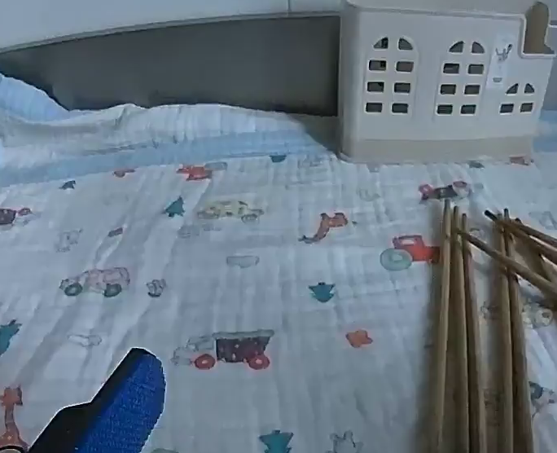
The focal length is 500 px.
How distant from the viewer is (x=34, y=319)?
0.299m

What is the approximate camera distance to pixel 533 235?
32.2cm

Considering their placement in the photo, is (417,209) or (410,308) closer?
(410,308)

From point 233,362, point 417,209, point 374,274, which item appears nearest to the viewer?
point 233,362

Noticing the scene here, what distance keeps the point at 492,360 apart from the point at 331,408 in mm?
94

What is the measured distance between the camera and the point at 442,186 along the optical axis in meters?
0.396

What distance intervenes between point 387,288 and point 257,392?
0.352ft

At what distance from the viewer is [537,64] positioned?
0.378 metres

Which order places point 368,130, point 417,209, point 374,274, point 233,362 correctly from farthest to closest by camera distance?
point 368,130, point 417,209, point 374,274, point 233,362

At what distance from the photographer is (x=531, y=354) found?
0.825ft

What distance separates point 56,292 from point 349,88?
27.5cm

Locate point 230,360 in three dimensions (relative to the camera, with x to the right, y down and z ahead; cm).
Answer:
(-2.8, 7.3, 26.8)

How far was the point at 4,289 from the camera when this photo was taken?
1.061ft

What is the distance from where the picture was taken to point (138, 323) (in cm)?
29.4

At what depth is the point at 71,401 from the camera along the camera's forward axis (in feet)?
0.814

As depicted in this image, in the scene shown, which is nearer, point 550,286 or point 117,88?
point 550,286

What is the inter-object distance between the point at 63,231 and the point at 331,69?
293 millimetres

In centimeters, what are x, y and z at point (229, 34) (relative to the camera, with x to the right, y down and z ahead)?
(-5.2, -18.2, 45.7)

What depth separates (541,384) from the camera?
23.4cm

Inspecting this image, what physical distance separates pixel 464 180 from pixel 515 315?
6.27 inches

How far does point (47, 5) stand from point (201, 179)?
256 millimetres

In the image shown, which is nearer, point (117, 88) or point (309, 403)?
point (309, 403)

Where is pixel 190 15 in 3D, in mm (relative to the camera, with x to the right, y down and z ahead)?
(-93, -206, 462)
